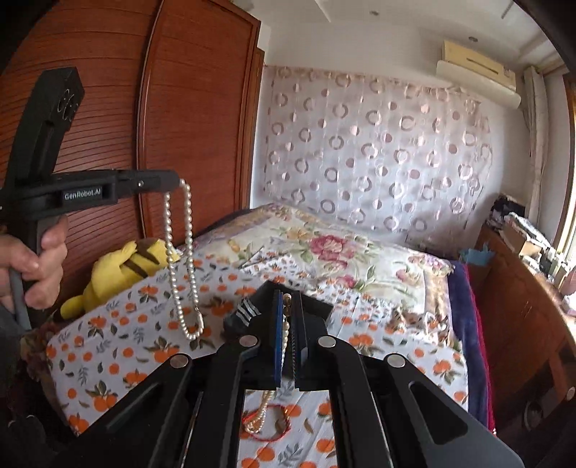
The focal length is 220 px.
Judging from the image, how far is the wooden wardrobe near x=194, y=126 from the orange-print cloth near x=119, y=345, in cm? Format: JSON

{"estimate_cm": 101.9}

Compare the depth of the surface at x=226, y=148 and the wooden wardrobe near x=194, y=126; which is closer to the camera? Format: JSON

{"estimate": "wooden wardrobe near x=194, y=126"}

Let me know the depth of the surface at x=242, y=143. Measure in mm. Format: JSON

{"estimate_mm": 1301}

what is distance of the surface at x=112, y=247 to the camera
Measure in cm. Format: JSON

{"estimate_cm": 73.8}

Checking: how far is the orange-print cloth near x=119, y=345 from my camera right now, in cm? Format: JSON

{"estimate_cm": 26.1}

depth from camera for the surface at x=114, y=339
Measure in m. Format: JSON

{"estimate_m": 0.267}

